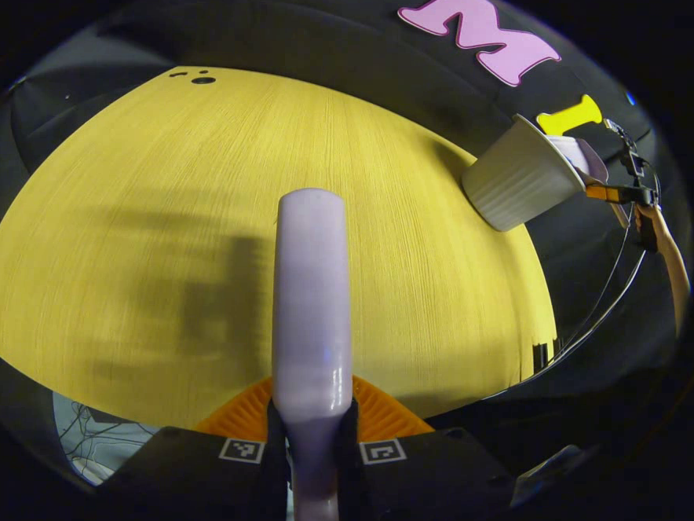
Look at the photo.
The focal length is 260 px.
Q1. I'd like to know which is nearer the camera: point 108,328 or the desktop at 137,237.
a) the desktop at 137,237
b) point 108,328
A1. b

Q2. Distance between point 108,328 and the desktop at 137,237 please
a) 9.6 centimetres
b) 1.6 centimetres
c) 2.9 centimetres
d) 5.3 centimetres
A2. a

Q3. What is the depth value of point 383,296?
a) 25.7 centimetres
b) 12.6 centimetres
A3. a

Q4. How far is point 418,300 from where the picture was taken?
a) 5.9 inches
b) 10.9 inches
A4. b

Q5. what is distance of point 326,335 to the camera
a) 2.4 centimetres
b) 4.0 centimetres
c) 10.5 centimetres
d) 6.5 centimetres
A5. c

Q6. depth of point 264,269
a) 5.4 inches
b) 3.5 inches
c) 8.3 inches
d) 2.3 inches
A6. c

